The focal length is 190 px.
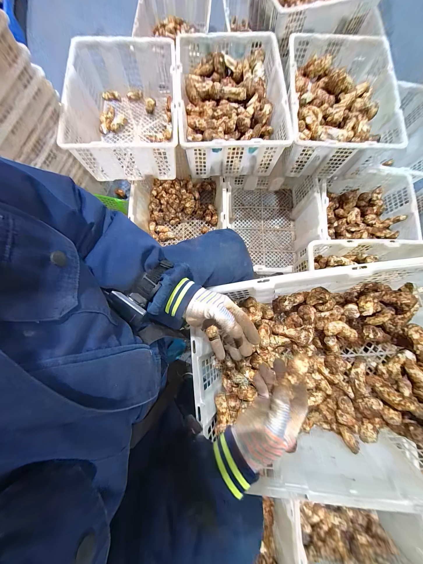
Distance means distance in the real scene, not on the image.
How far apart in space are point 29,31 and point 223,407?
225.8 centimetres

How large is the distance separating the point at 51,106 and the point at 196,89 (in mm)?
461

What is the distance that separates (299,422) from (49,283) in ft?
1.111

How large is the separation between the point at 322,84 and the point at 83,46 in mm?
827

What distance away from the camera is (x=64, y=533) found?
0.368 feet

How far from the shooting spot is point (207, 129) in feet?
2.059

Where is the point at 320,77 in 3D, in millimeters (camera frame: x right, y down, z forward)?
(399, -749, 695)

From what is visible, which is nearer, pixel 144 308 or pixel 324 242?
pixel 144 308

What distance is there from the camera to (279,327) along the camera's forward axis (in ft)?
1.443

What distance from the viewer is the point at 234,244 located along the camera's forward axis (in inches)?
14.65

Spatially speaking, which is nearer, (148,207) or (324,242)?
(324,242)

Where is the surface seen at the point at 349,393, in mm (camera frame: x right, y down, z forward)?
(298, 241, 409)

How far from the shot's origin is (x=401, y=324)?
1.260 ft

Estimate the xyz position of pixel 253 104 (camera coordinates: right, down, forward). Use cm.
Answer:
(14.2, -60.8, 65.0)

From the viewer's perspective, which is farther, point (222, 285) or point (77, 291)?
point (222, 285)

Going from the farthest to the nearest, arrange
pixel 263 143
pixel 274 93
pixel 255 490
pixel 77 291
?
pixel 274 93, pixel 263 143, pixel 255 490, pixel 77 291

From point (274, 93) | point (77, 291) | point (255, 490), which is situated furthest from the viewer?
point (274, 93)

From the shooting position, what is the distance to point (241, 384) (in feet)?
1.330

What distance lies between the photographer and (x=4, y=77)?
1.421 feet

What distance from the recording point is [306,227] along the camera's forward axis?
0.779 meters

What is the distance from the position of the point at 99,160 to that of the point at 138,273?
1.757 ft

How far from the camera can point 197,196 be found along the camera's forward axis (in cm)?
86.7

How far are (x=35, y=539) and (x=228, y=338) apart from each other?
0.272 metres
